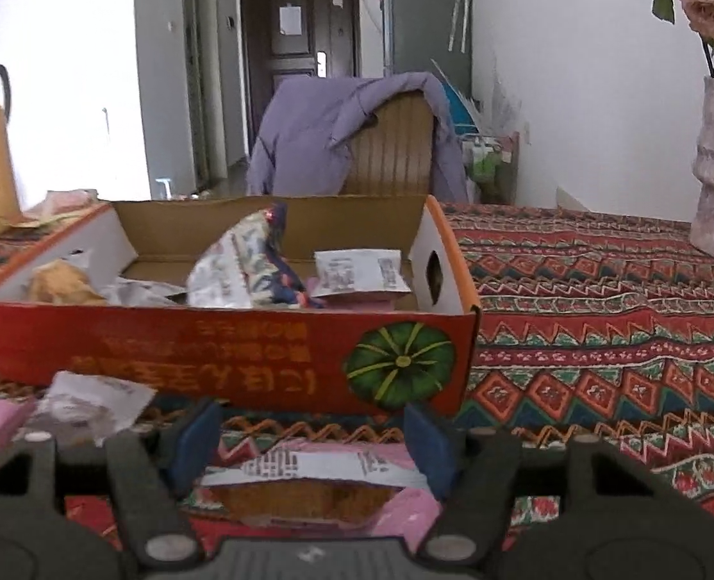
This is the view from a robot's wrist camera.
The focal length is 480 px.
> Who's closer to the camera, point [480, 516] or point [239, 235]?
point [480, 516]
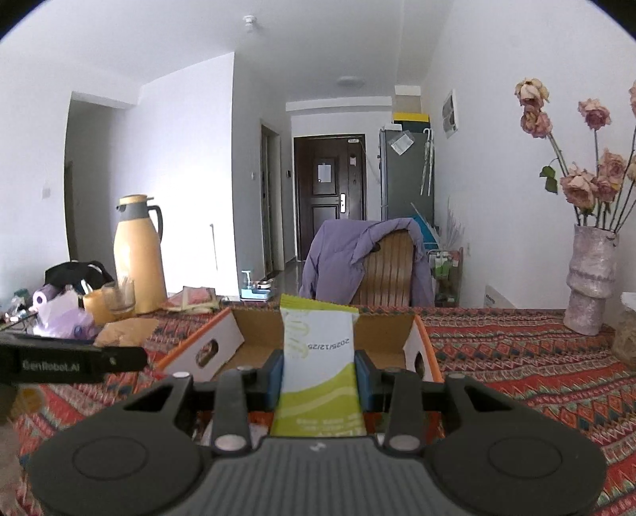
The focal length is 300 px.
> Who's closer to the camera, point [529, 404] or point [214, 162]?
point [529, 404]
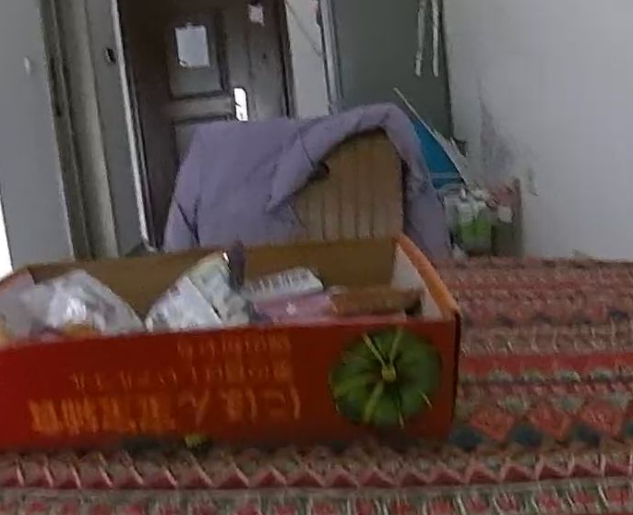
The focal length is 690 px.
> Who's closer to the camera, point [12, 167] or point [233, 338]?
point [233, 338]
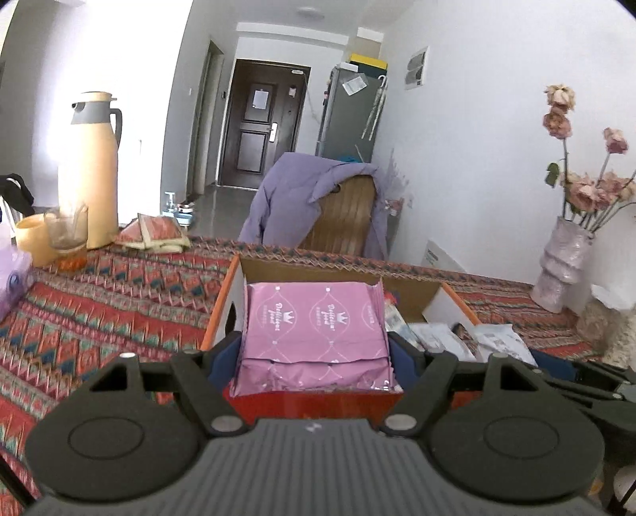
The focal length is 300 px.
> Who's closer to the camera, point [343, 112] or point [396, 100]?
point [396, 100]
